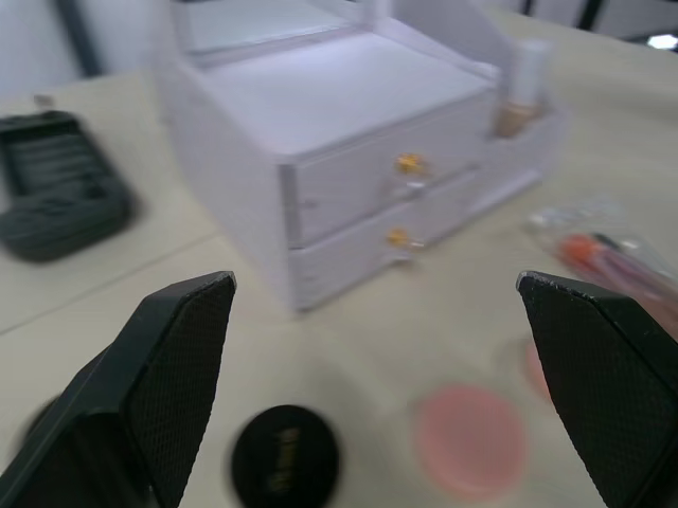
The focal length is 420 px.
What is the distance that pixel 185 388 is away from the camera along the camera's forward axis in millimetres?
71

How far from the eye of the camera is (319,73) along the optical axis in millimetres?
285

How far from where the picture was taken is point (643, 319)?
2.70 inches

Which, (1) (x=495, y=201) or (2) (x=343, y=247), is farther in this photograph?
(1) (x=495, y=201)

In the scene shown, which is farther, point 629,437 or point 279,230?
point 279,230

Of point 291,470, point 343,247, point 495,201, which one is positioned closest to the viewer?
point 291,470

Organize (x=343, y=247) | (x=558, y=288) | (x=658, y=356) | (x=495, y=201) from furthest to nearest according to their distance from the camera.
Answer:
1. (x=495, y=201)
2. (x=343, y=247)
3. (x=558, y=288)
4. (x=658, y=356)

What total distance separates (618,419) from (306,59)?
0.292 m

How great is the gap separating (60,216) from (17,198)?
1.99 inches

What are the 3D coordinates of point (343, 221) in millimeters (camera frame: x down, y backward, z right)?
(-16, -235, 2)

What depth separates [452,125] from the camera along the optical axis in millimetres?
253

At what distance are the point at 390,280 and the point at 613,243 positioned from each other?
18.8 centimetres

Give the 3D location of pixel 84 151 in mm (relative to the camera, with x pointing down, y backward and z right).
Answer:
(-89, -376, -231)

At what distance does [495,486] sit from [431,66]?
0.844 feet

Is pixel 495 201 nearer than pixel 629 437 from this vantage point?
No

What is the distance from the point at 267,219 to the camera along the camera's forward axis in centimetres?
23.3

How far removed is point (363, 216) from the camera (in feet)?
0.795

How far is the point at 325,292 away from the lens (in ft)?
0.861

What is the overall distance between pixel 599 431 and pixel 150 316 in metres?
0.078

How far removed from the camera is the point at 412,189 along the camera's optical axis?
0.839ft

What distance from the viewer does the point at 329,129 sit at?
22.9cm

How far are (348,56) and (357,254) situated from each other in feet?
0.493

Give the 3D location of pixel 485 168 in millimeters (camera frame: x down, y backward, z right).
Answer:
(-61, -311, 109)
